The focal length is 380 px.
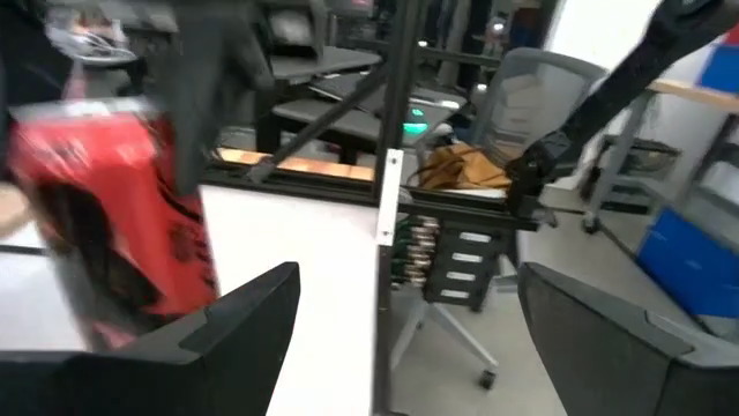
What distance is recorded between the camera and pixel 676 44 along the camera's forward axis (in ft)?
1.439

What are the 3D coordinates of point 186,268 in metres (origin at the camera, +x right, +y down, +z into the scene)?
(-0.085, 0.026, 0.169)

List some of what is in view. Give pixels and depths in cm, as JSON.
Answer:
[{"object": "red can", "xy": [116, 220], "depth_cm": 14.7}]

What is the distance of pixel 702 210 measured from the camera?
6.777ft

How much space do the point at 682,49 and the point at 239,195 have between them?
0.635m

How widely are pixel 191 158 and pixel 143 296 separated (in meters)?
0.064

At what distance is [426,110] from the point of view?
103.1 centimetres

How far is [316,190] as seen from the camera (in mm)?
645

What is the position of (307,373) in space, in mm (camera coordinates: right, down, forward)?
(-60, 149, 342)

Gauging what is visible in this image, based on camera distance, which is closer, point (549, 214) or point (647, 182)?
point (549, 214)

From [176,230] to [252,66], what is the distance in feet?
0.263

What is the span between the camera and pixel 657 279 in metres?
2.099

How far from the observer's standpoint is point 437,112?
3.382ft

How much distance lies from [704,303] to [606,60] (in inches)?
65.70

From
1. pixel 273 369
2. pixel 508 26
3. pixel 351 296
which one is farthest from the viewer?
pixel 508 26

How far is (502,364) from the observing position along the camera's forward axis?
4.679ft

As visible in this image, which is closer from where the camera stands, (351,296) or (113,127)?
(113,127)

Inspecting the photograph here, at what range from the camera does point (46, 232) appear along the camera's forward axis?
0.497ft
